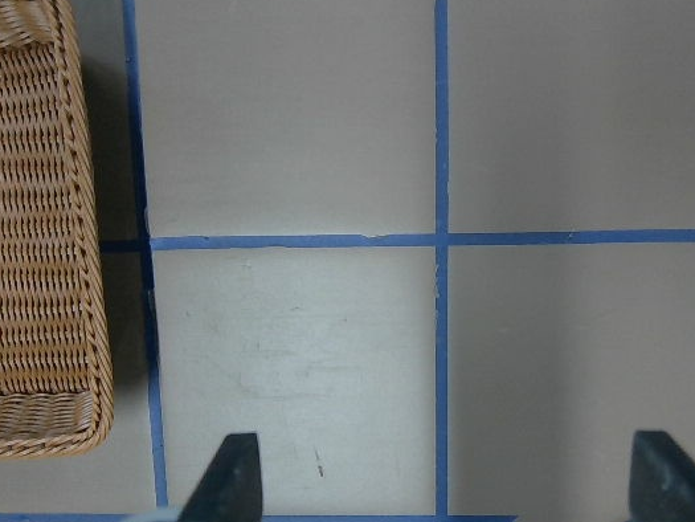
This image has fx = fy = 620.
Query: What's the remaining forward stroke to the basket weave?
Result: around 31.5 centimetres
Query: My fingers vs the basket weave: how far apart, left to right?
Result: 30.5 centimetres left
